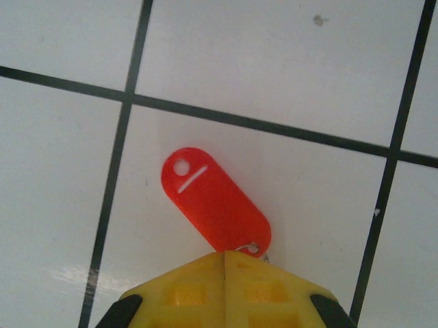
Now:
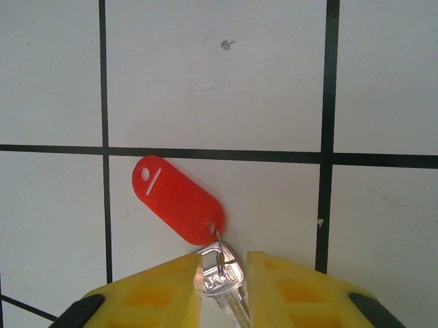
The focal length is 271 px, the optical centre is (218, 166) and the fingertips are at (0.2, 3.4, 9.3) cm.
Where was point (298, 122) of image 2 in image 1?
[374, 114]
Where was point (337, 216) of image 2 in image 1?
[393, 209]
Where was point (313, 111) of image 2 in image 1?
[390, 107]
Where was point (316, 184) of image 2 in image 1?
[379, 176]
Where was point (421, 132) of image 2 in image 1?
out of view
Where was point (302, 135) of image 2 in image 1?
[375, 127]
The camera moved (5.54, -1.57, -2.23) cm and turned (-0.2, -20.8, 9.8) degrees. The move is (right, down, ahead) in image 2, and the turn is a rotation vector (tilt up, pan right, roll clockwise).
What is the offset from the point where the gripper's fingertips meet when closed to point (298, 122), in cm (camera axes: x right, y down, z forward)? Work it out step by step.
In image 1: (374, 114)
Lens distortion: small
With the camera's turn undone = (374, 114) rotated by (0.2, 20.8, -9.8) degrees = (531, 49)
Shift in x = 531 - 298 = 233 px
Pixels from centre = 531 - 218 = 313 px
Depth = (focal length × move right - pixels from centre × move ahead) / shift = (271 × 5.54 - 313 × (-2.23)) / 233 = (1501.34 - (-697.99)) / 233 = 2199.33 / 233 = 9.4 cm
Right of the camera = (x - centre x) × depth / focal length = (298 - 218) × 9.4 / 271 = 2.8 cm
Down from the camera = (y - centre y) × depth / focal length = (122 - 166) × 9.4 / 271 = -1.5 cm
From the fingertips = (right, down, depth) - fingertips = (2.8, -1.5, 9.4) - (0.2, 3.4, 9.3) = (2.6, -4.9, 0.1) cm
Is that point where the fingertips would close? no
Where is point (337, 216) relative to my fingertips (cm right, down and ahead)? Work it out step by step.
In image 1: (393, 209)
Lens distortion: small
With the camera's turn undone = (393, 209) rotated by (0.2, 20.8, -9.8) degrees = (594, 172)
Shift in x = 594 - 337 = 257 px
Pixels from centre = 594 - 218 = 376 px
Depth = (focal length × move right - pixels from centre × move ahead) / shift = (271 × 5.54 - 376 × (-2.23)) / 257 = (1501.34 - (-838.48)) / 257 = 2339.82 / 257 = 9.1 cm
Right of the camera = (x - centre x) × depth / focal length = (337 - 218) × 9.1 / 271 = 4.0 cm
Down from the camera = (y - centre y) × depth / focal length = (216 - 166) × 9.1 / 271 = 1.7 cm
From the fingertips = (right, down, depth) - fingertips = (4.0, 1.7, 9.1) - (0.2, 3.4, 9.3) = (3.8, -1.7, -0.2) cm
Is that point where the fingertips would close? maybe
